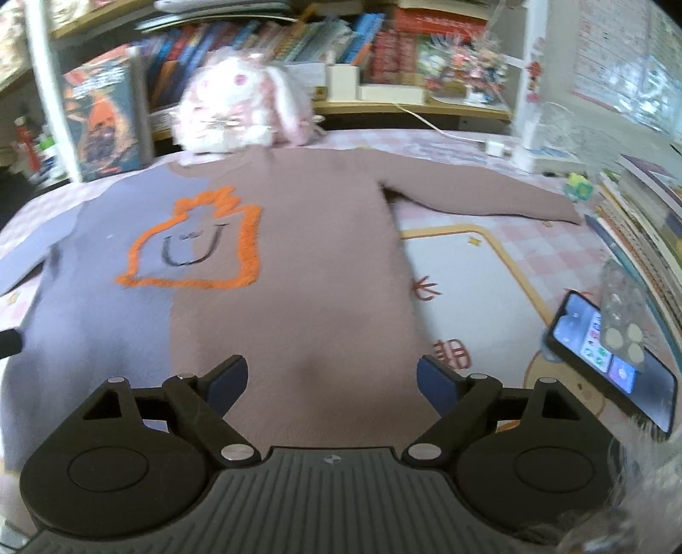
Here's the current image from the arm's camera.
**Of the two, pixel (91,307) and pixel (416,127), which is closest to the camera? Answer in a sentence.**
Pixel (91,307) is nearer.

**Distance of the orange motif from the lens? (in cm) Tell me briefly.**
Roughly 28.3 cm.

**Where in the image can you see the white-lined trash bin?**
I can't spot any white-lined trash bin.

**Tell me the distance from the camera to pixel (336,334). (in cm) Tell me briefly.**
Maybe 21.4 cm.

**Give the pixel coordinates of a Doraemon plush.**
This photo doesn't show any Doraemon plush.

